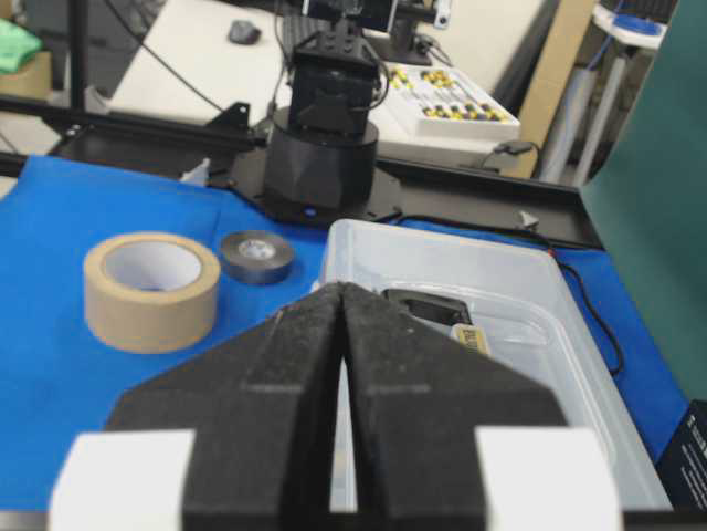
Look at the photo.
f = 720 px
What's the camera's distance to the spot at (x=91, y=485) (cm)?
~8 centimetres
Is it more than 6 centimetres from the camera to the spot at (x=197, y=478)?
yes
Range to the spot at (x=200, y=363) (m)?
~0.10 metres
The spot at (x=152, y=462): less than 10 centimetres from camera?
yes
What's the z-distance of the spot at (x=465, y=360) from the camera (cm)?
~10 centimetres
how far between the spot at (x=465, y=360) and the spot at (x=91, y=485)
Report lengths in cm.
~5 centimetres
